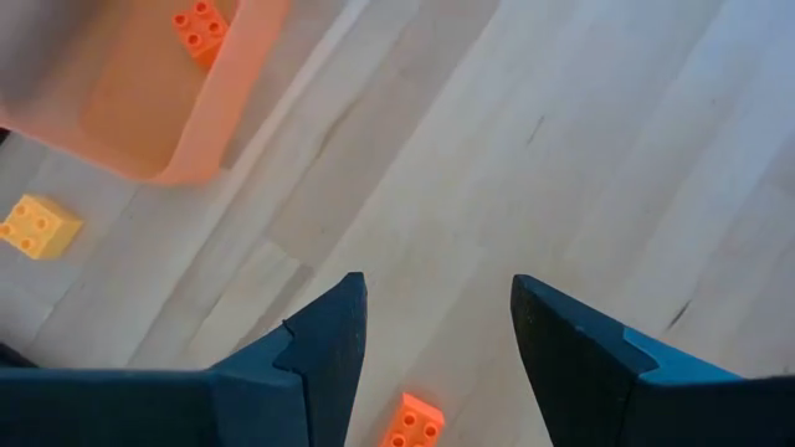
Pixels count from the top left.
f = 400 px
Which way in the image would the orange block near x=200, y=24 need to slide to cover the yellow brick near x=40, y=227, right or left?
left
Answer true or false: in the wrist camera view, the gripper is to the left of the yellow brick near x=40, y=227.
false
